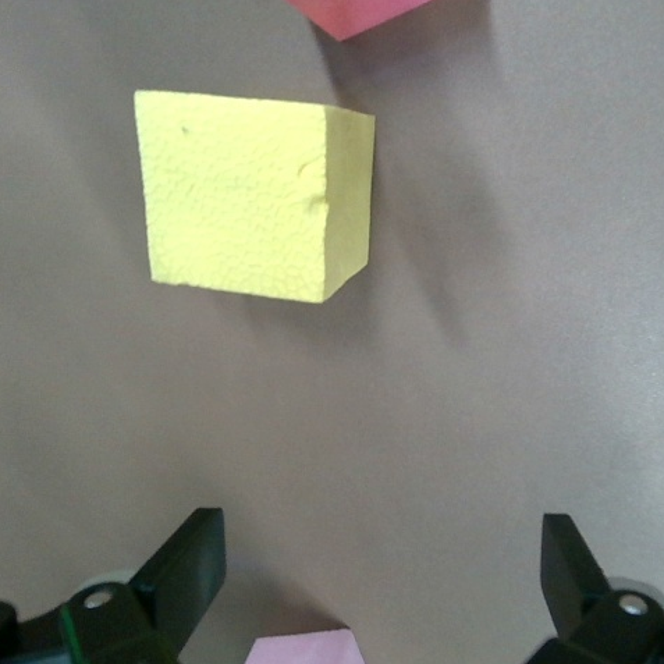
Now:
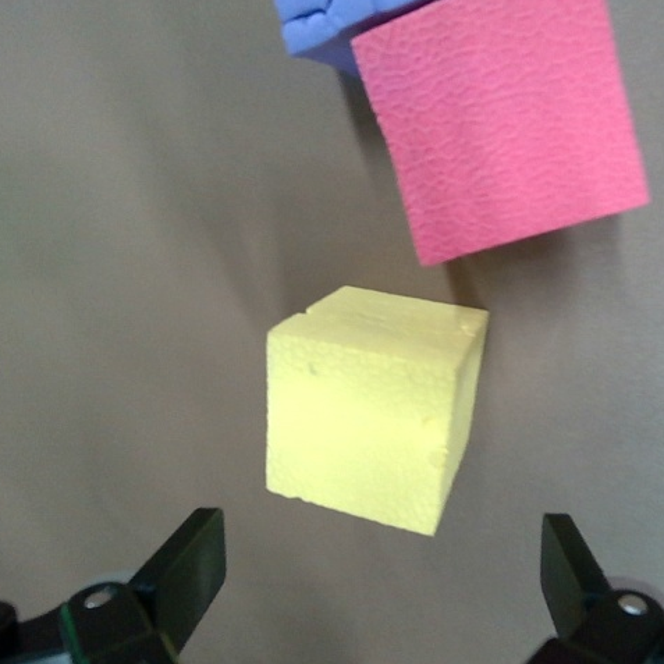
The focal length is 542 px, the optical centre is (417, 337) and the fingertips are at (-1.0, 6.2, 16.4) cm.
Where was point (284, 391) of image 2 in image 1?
[158, 160]
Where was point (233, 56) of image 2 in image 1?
out of view
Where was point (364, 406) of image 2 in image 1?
[239, 163]
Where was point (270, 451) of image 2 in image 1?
[151, 234]
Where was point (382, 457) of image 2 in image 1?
[263, 220]
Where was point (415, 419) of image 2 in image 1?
[290, 169]
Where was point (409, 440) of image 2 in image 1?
[287, 195]
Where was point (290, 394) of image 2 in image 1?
[164, 162]
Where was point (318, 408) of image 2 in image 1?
[194, 173]
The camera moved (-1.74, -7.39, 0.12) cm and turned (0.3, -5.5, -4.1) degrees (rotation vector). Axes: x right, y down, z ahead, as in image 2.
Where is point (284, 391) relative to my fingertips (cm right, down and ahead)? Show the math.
In image 1: (158, 160)
Lens distortion: small
With the camera's turn undone = (158, 160) rotated by (-0.3, 5.5, 4.1) degrees = (232, 154)
Disparity in y = 154 − 391 = -237 px
Pixels from centre = 154 − 337 = -183 px
Depth = (focal length × move down − pixels from centre × move ahead) / disparity = (542 × (-7.39) − (-183) × 0.12) / (-237) = (-4005.38 − (-21.96)) / (-237) = -3983.42 / (-237) = 16.8 cm
Right of the camera = (x − centre x) × depth / focal length = (284 − 417) × 16.8 / 542 = -4.1 cm
Down from the camera = (y − centre y) × depth / focal length = (391 − 337) × 16.8 / 542 = 1.7 cm
Offset = (right, down, depth) − fingertips = (-4.1, 1.7, 16.8) − (-1.0, 6.2, 16.4) = (-3.1, -4.5, 0.4) cm
Between the fingers? no
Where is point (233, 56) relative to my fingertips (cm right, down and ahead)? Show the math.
In image 1: out of view, so can't triangulate
Depth by eye ≈ 20.2 cm
Right of the camera ≈ -7.0 cm
Down from the camera ≈ -10.6 cm
Offset = (right, down, depth) − fingertips = (-7.0, -10.6, 20.2) − (-1.0, 6.2, 16.4) = (-6.0, -16.8, 3.8) cm
Between the fingers? no
